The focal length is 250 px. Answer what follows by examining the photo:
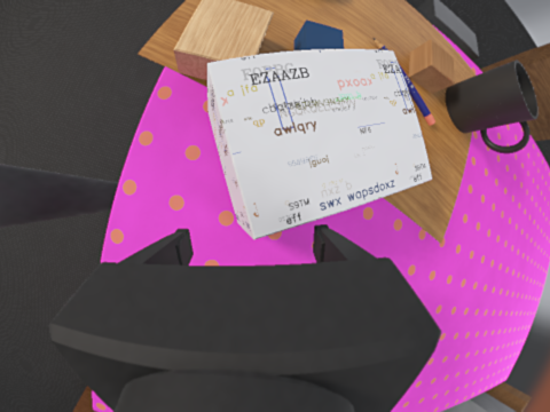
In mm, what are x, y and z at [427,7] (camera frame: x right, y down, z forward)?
(829, -1055, 880)

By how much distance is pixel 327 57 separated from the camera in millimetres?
128

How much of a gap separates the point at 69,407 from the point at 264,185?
1904mm

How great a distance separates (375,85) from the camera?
136mm

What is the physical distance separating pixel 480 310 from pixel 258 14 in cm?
50.2

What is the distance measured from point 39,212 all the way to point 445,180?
568mm

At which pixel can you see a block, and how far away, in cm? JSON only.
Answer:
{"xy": [220, 34], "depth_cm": 15.2}

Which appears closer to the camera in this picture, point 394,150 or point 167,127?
point 394,150

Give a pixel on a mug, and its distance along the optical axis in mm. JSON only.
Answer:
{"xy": [494, 103], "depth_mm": 189}

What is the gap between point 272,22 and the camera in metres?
0.200

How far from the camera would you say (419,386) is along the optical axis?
0.894 ft

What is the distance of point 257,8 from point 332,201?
16.2 cm

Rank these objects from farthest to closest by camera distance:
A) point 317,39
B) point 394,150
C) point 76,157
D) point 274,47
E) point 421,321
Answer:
point 76,157, point 274,47, point 317,39, point 394,150, point 421,321

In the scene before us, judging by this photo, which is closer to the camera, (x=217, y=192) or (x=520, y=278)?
(x=217, y=192)

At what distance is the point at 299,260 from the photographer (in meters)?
0.214

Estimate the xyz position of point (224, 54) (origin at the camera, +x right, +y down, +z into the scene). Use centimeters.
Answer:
(-3.5, -10.7, 15.3)

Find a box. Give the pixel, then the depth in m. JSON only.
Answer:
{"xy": [313, 134], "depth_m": 0.127}

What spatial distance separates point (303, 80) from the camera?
0.125 meters

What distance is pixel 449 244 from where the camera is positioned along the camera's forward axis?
0.864 feet

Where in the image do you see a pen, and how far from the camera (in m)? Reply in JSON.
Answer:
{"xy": [413, 90], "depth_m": 0.231}

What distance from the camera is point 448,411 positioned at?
88.8 centimetres
